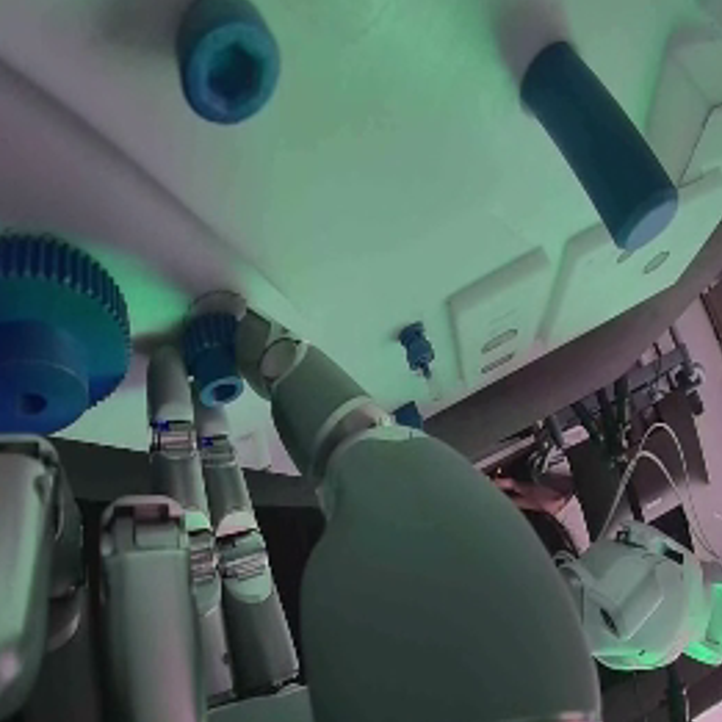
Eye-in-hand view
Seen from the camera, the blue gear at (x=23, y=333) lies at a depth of 7 cm.
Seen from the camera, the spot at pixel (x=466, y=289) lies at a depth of 17 cm.
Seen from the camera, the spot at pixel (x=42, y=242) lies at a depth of 7 cm.
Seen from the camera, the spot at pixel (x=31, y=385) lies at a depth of 7 cm.
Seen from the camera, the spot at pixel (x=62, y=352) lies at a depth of 7 cm.
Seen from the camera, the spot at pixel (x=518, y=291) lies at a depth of 18 cm.
